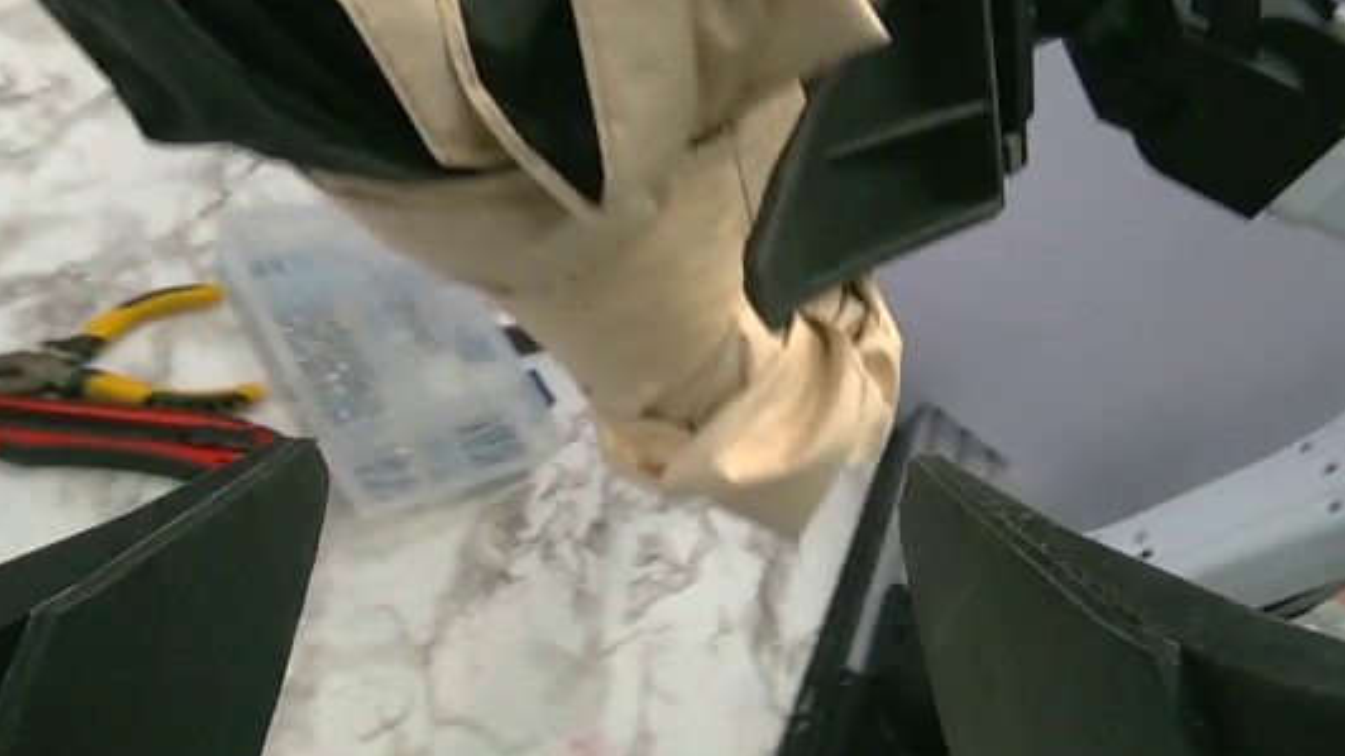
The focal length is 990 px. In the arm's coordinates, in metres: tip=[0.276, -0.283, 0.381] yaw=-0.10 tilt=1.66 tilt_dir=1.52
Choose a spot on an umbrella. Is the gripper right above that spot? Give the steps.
Umbrella: at (663, 67)
Spot straight below the gripper: below the picture
Error right in the picture ≈ -0.022 m
Error up in the picture ≈ 0.004 m
Picture right, in the arm's axes = (cos(yaw), sin(yaw)) = (cos(-0.10), sin(-0.10)) = (0.995, -0.100)
Picture up, in the arm's axes = (-sin(yaw), cos(yaw)) = (0.100, 0.995)
Move = error right × picture right + error up × picture up = -0.022 × (0.995, -0.100) + 0.004 × (0.100, 0.995) = (-0.021, 0.006) m
New position = tip + move = (0.276, -0.283) + (-0.021, 0.006) = (0.255, -0.277) m
Length of the move = √((-0.021)² + 0.006²) = 0.022 m
Lined up (within 0.02 m)? 0.022 ≥ 0.02, so no
